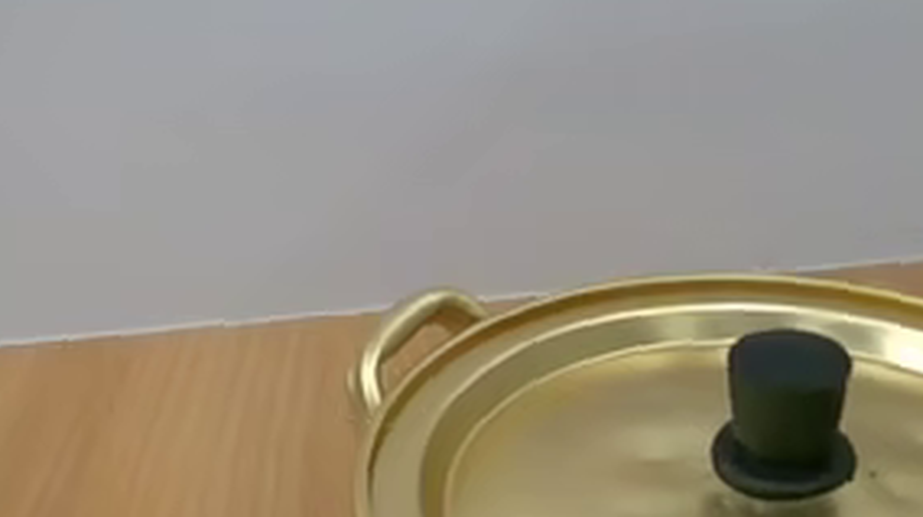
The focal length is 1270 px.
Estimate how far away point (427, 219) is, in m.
0.49
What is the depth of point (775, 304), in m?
0.32
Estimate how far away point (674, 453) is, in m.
0.27
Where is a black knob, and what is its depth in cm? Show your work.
Pixel: (778, 450)
Edge pixels: (783, 330), (783, 499)
Size in pixels = 499 - 330 = 169 px
Real size ≈ 3.3 cm
Distance = focal length · real size / size in pixels = 1270 · 3.3 / 169 = 24.8 cm
